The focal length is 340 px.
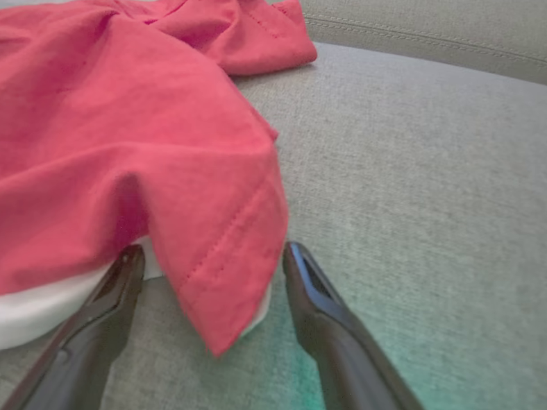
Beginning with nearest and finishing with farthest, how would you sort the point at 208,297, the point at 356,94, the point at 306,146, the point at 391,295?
1. the point at 208,297
2. the point at 391,295
3. the point at 306,146
4. the point at 356,94

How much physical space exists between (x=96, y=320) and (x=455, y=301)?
0.360 ft

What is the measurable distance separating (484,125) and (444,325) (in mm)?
125

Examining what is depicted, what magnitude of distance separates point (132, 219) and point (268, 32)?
0.16 m

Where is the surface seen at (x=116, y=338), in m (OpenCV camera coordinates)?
(-0.037, 0.032, 0.074)

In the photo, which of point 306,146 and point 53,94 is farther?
point 306,146

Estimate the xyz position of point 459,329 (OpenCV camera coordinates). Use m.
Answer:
(0.056, 0.039, 0.114)

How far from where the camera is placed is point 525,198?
159 millimetres

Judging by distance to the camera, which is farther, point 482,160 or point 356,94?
point 356,94

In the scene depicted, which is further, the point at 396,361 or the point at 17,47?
the point at 17,47

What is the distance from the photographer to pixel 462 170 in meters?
0.17

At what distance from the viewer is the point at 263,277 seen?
0.297ft

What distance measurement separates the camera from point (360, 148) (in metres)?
0.17

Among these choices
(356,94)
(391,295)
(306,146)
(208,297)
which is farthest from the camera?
(356,94)

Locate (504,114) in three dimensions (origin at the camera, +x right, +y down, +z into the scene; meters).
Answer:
(0.123, -0.049, 0.210)

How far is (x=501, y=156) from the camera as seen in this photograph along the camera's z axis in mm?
179

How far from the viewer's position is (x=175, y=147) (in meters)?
0.10

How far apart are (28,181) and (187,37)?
0.12m

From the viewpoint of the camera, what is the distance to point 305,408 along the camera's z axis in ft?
0.30

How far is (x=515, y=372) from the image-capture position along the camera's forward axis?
108mm

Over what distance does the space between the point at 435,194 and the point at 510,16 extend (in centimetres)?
35.1

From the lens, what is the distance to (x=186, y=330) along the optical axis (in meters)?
0.10

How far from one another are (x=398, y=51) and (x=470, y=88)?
0.18 metres
